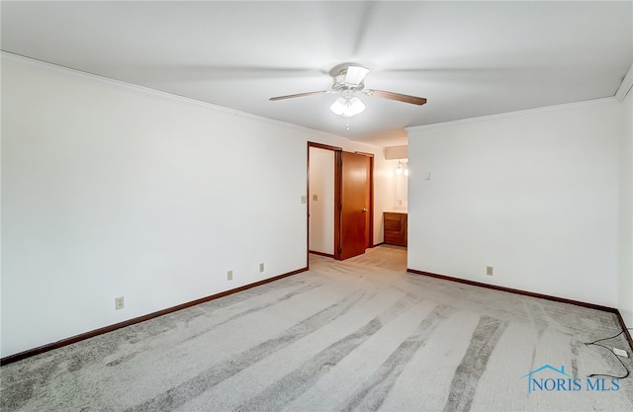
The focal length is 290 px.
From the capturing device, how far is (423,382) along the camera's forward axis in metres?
1.99

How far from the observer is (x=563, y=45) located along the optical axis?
6.38ft

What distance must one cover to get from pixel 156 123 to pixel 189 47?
1.21 metres

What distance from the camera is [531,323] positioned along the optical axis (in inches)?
113

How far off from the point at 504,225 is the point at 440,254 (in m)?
0.95

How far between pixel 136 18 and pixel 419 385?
2.86 metres

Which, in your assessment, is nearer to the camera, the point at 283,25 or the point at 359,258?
the point at 283,25

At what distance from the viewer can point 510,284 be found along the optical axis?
3758 mm

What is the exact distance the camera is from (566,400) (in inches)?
72.1

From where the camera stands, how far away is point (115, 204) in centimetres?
270

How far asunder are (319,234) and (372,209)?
4.51 ft

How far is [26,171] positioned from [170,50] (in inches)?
57.5

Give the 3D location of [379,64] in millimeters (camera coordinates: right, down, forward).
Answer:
(478, -1077, 2238)

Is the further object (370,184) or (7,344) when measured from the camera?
(370,184)

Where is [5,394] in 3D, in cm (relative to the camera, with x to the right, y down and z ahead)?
(-197, 120, 186)

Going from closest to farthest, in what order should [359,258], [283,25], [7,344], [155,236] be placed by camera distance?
[283,25] < [7,344] < [155,236] < [359,258]

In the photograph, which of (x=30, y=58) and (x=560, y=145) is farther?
(x=560, y=145)

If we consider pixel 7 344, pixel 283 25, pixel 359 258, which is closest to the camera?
pixel 283 25

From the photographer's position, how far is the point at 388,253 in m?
5.96

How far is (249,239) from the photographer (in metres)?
3.89

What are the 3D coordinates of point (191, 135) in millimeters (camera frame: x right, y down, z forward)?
(-1376, -772, 3232)

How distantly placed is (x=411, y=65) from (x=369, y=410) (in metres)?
2.39

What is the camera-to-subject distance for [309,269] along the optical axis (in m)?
4.80
